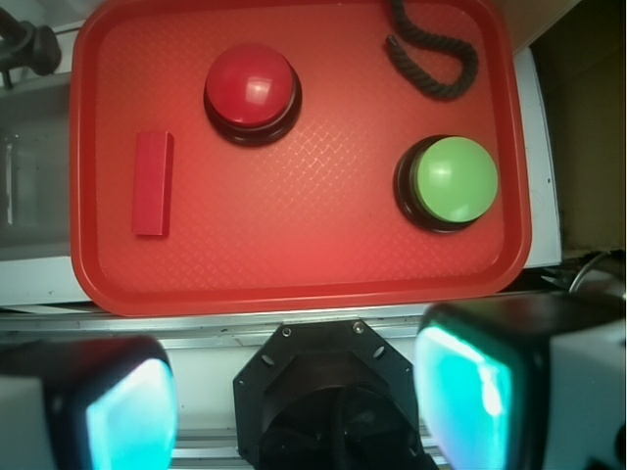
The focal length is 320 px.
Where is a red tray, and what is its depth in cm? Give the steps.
Location: (294, 224)
Edges: (71, 158), (524, 158)
Size in the image = 524 − 71 = 453 px
True size ≈ 40.8 cm
Depth = focal length × true size ÷ size in the image = 320 × 40.8 ÷ 453 = 28.8 cm
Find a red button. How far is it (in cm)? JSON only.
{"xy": [250, 86], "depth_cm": 25.2}
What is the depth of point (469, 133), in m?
0.291
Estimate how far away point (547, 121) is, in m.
0.297
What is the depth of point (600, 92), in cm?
24.8
